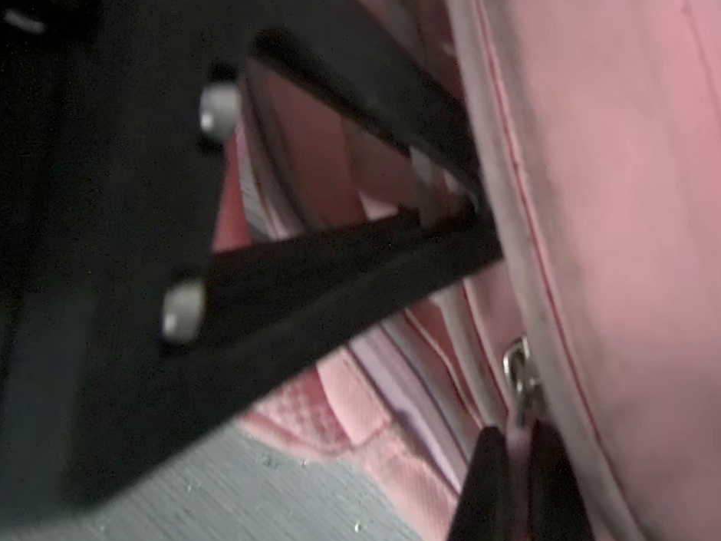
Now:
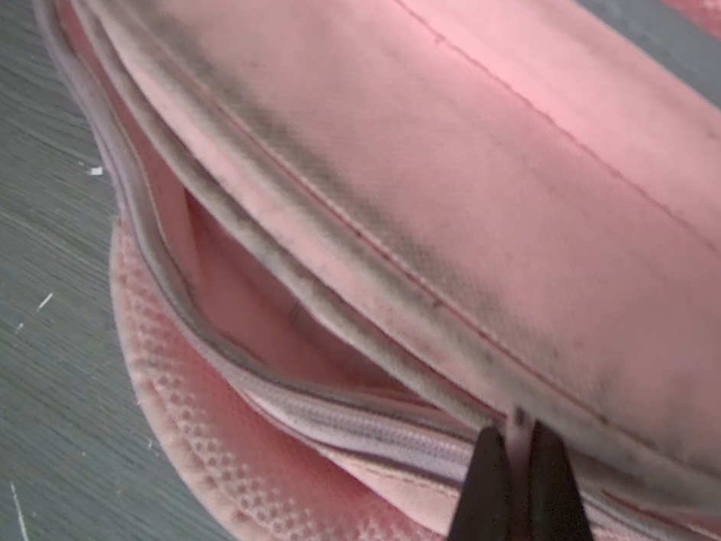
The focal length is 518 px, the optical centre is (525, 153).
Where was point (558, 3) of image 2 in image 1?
moved
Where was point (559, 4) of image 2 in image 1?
moved
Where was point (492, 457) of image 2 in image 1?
on the gripper
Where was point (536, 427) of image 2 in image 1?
on the gripper
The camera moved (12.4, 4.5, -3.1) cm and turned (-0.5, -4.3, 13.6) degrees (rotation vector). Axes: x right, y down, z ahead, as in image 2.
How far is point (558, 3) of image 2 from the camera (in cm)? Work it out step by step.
In image 1: it moved, so can't triangulate
Depth ≈ 8.3 cm
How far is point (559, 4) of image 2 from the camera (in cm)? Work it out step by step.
In image 1: it moved, so can't triangulate
Depth ≈ 8.3 cm
